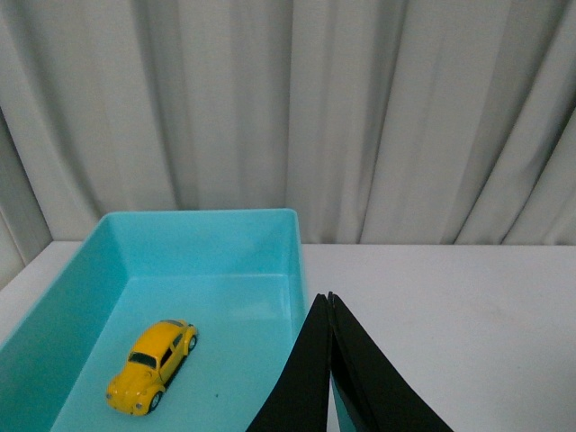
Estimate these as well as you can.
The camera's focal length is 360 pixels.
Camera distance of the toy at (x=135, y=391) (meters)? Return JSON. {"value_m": 0.32}
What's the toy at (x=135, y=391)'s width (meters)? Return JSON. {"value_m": 0.05}
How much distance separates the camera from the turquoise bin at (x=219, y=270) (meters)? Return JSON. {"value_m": 0.49}
